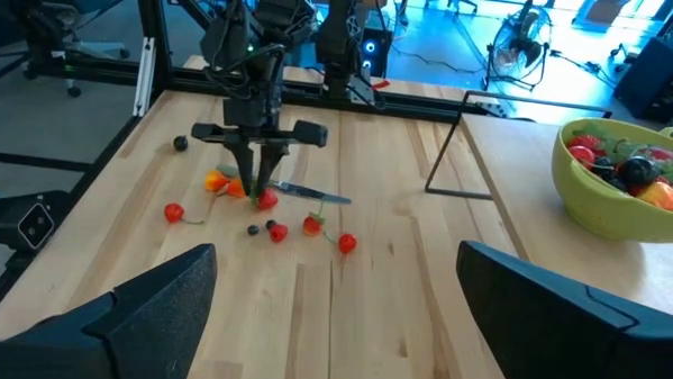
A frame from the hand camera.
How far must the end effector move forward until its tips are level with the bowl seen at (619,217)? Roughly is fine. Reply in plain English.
The forward distance from the fingertips along the gripper's axis to the bowl seen at (619,217) is 0.18m.
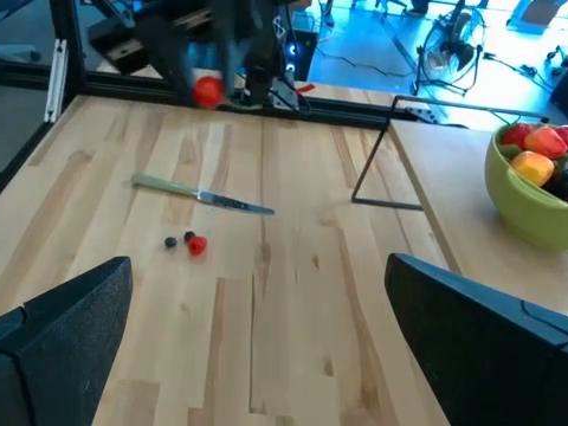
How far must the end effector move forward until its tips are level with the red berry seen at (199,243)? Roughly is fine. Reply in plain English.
The forward distance from the fingertips along the gripper's axis to the red berry seen at (199,243) is 0.35m.
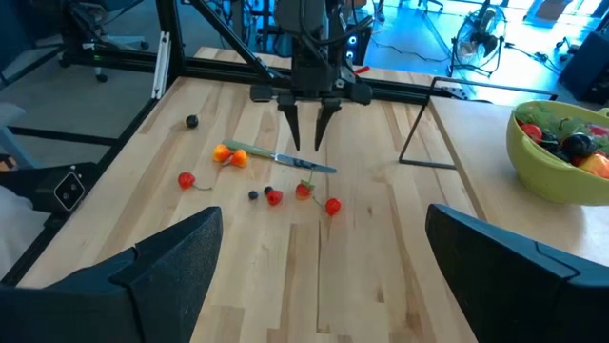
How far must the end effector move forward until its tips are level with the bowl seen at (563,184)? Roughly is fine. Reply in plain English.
The forward distance from the fingertips along the gripper's axis to the bowl seen at (563,184) is 0.18m.
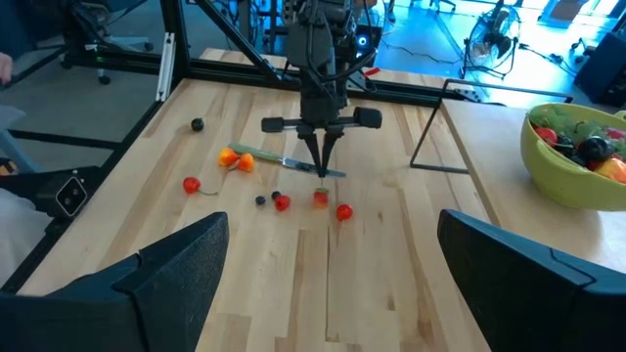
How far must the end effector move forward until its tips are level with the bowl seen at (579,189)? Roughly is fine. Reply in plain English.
The forward distance from the fingertips along the gripper's axis to the bowl seen at (579,189) is 0.18m.
